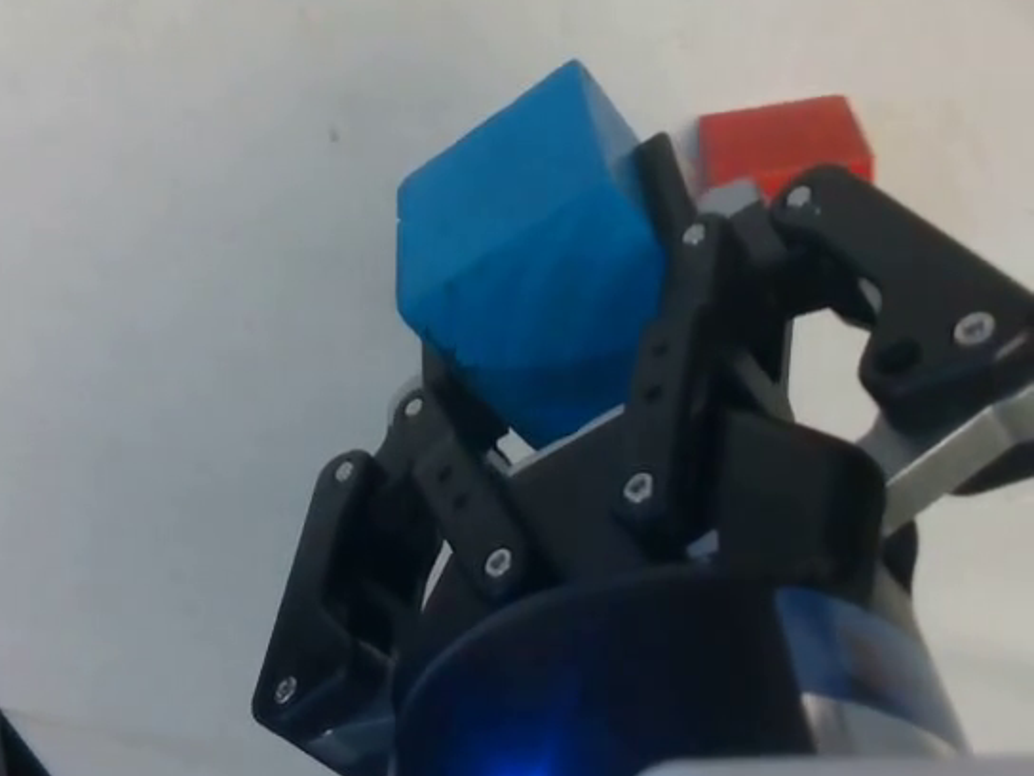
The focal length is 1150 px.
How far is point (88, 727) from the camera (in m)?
0.658
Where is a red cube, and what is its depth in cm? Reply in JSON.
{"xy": [782, 143], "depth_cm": 38.3}
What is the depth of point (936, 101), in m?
0.399
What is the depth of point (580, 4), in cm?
38.8
